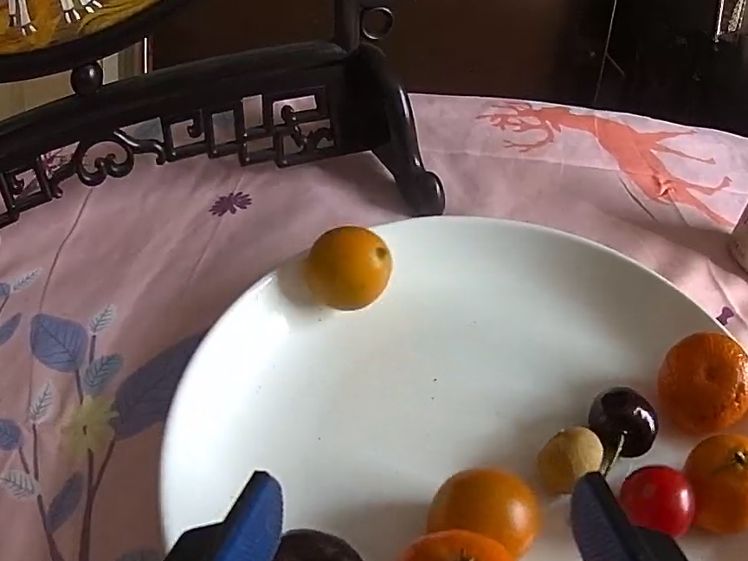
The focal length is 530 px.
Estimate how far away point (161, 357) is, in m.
0.226
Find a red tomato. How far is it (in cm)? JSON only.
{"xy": [656, 499], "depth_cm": 17.1}
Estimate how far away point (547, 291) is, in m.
0.266
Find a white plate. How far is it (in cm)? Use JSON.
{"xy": [425, 355], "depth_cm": 24.2}
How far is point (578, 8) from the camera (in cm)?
83.2
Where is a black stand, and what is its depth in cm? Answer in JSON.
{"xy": [164, 92], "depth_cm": 25.4}
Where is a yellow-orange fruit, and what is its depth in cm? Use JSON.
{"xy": [347, 266], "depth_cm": 21.7}
